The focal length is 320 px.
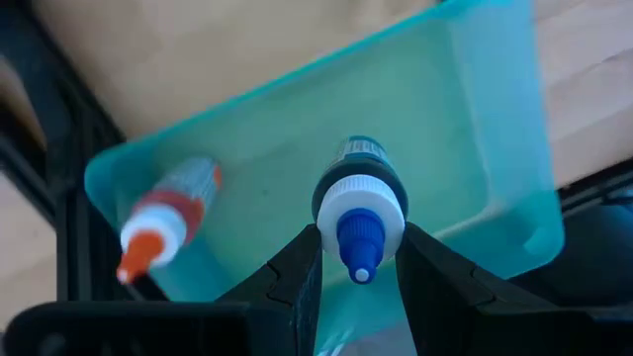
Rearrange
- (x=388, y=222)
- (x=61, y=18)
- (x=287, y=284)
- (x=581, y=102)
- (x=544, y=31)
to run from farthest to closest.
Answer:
(x=581, y=102) → (x=544, y=31) → (x=61, y=18) → (x=388, y=222) → (x=287, y=284)

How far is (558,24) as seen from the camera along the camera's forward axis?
23.4 cm

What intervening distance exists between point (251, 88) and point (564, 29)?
234 mm

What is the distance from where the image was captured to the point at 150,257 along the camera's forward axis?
6.00 inches

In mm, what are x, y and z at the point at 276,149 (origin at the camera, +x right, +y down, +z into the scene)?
(-32, -24, 240)

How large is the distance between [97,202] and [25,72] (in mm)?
90

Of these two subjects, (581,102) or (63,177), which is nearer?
(63,177)

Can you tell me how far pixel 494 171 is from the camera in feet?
0.88

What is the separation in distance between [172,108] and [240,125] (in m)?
0.05

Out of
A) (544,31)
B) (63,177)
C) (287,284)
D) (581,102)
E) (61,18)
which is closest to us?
(287,284)

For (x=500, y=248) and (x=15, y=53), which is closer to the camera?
(x=15, y=53)

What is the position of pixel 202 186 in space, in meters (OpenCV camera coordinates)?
(-0.072, 0.003, 0.197)

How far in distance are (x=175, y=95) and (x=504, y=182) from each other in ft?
0.88

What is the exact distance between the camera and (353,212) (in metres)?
0.10

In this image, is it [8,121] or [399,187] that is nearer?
[399,187]

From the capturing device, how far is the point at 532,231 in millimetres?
250

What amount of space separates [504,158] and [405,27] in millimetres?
137

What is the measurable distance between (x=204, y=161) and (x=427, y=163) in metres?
0.17

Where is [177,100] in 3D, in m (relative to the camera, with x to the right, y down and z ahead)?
(-0.097, -0.055, 0.218)

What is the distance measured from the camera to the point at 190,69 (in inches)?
8.36

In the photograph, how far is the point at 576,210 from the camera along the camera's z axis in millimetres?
287

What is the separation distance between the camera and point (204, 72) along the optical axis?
214 mm

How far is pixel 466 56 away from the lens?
0.23 m
